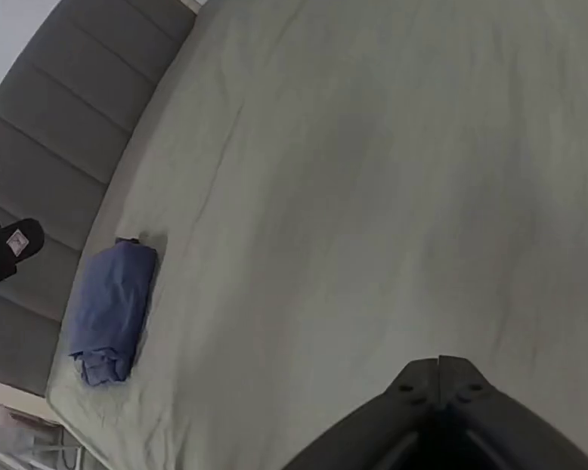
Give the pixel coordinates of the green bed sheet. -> <572, 115>
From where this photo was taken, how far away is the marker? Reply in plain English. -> This image doesn't seem to have a marker in it.
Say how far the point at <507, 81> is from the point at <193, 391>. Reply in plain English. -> The distance separating the point at <507, 81> and the point at <193, 391> is roughly 40.7 centimeters.
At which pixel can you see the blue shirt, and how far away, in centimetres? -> <112, 323>, 55.3 centimeters
